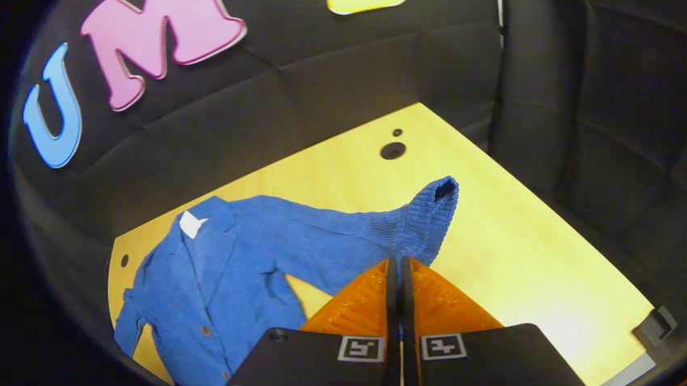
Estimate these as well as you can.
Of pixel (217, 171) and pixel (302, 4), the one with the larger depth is pixel (217, 171).
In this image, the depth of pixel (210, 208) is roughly 0.563 metres.
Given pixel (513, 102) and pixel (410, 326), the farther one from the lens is pixel (513, 102).
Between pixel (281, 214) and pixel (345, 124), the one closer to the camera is pixel (281, 214).
